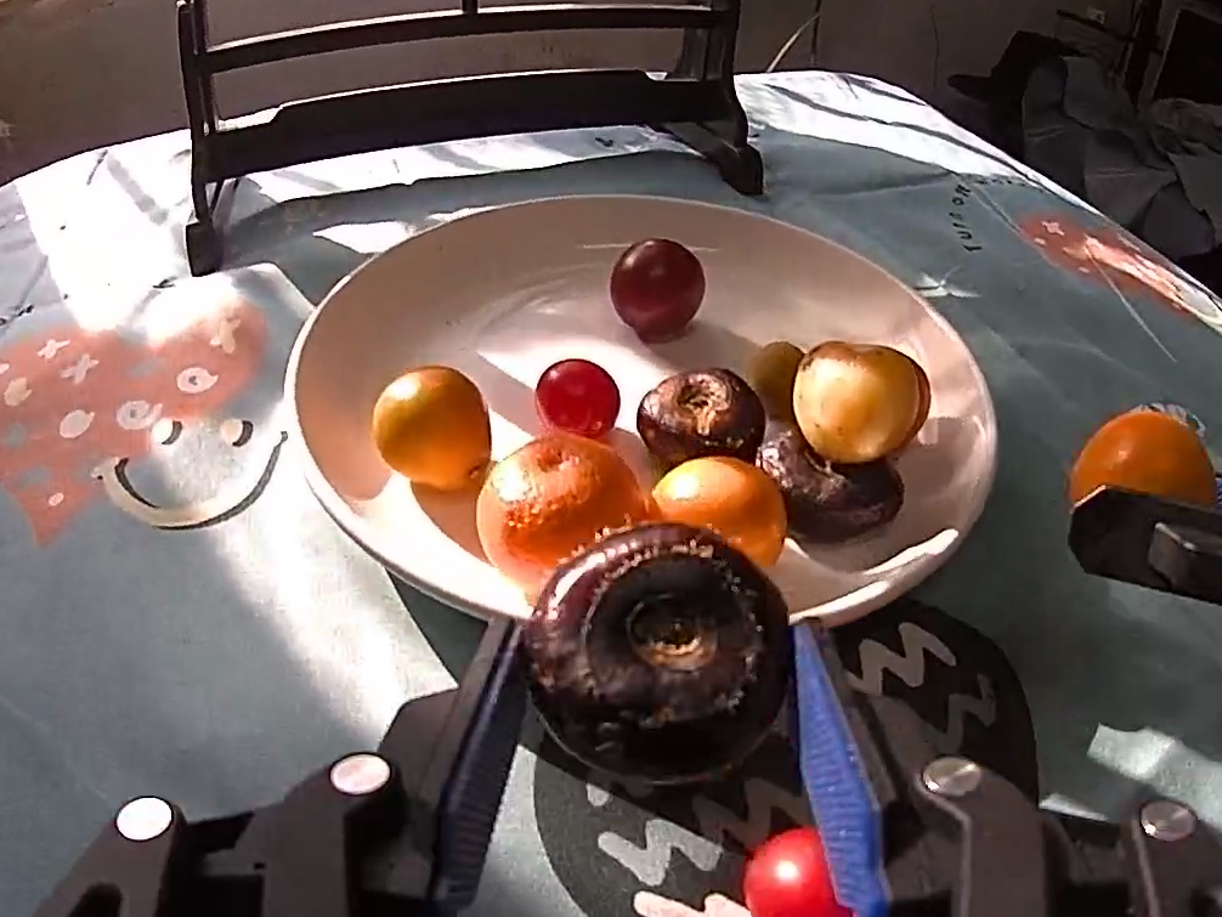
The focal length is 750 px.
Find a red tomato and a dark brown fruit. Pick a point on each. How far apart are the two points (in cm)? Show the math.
Red tomato: pixel (785, 887), depth ≈ 14.0 cm
Dark brown fruit: pixel (656, 640), depth ≈ 11.2 cm
Difference across the image ≈ 7.2 cm
Depth difference = 14.0 - 11.2 = 2.8 cm
Distance = sqrt(difference across the image^2 + depth difference^2) = sqrt(7.2^2 + 2.8^2) = 7.7 cm
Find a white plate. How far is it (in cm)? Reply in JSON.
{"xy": [494, 295], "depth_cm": 32.4}
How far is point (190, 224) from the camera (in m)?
0.346
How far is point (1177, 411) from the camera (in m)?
0.302
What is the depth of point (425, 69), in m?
0.911
